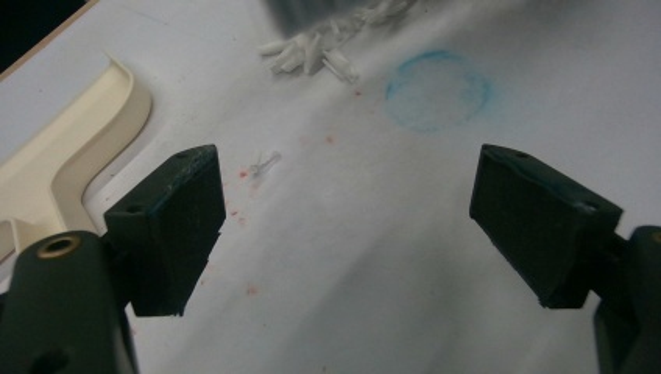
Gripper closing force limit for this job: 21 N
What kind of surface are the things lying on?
A stained white tabletop
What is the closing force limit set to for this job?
21 N
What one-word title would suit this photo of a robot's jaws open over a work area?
Gripper
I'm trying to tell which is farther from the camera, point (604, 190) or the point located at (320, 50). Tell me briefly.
The point located at (320, 50) lies farther out.
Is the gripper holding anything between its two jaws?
No, nothing
